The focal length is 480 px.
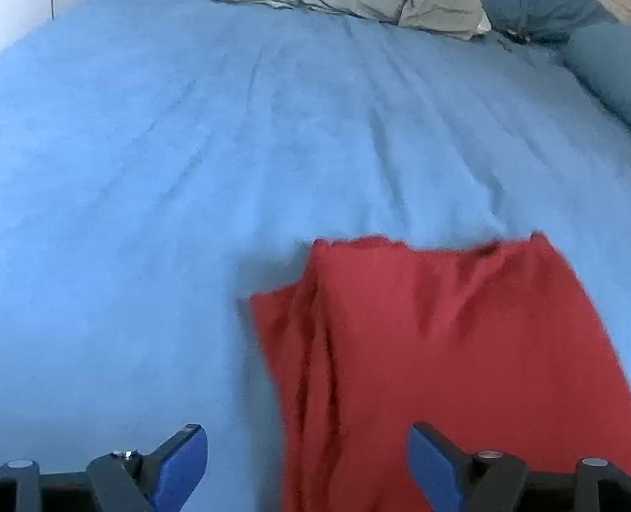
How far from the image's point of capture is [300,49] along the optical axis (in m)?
0.72

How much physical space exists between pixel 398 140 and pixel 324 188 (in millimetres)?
147

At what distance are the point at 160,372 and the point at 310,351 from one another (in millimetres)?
88

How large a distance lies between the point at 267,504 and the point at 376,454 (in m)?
0.06

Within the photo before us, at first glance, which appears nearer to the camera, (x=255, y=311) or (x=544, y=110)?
(x=255, y=311)

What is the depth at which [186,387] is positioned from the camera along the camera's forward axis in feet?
0.82

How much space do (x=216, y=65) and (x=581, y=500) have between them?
649 millimetres

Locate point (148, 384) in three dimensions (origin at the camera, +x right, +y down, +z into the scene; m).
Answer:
(-0.093, 0.069, 0.246)

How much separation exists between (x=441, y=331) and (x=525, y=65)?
94.9 cm

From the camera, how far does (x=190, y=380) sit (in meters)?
0.25

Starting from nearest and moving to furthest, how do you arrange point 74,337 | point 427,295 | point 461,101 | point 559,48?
1. point 74,337
2. point 427,295
3. point 461,101
4. point 559,48

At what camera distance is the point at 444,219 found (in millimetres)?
417

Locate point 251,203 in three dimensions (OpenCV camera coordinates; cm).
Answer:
(-5.2, -4.3, 38.4)

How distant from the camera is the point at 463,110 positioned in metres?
0.64

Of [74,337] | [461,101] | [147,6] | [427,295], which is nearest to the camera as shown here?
[74,337]

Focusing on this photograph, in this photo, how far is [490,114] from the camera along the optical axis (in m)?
0.65

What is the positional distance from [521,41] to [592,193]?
84.5 centimetres

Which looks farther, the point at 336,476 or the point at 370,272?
the point at 370,272

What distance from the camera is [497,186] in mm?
486

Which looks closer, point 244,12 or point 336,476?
point 336,476

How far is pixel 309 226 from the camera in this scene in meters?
0.37

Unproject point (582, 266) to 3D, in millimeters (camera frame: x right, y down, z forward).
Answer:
(256, 2, 407)

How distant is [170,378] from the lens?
0.25 m
